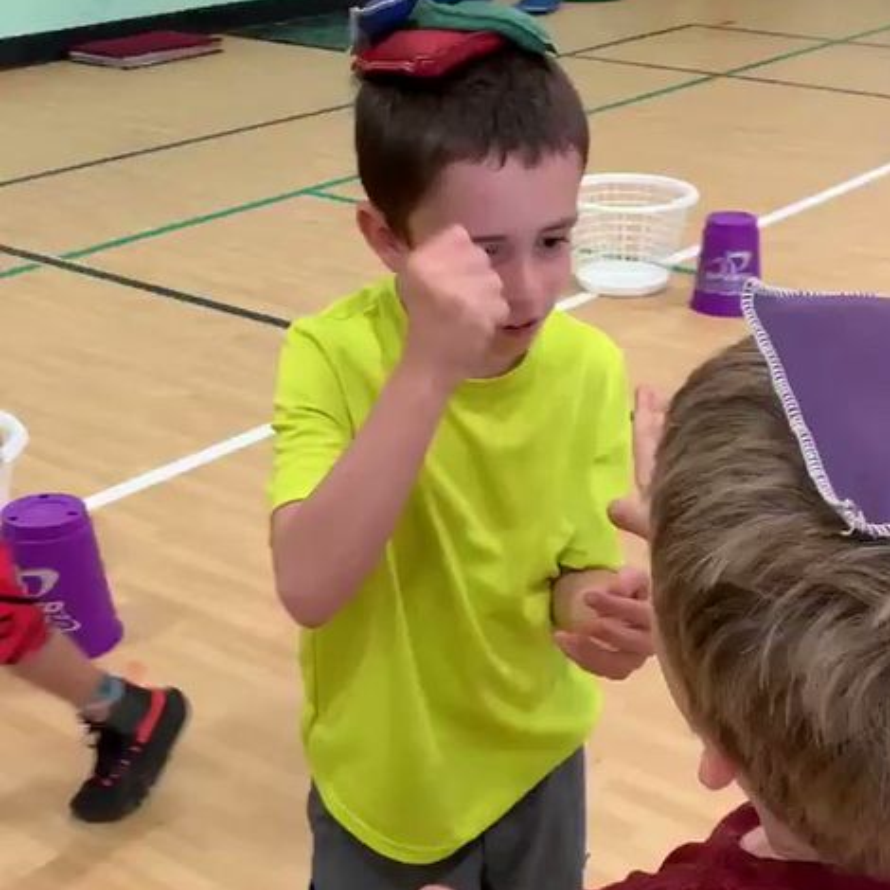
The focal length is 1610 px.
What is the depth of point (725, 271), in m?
3.926
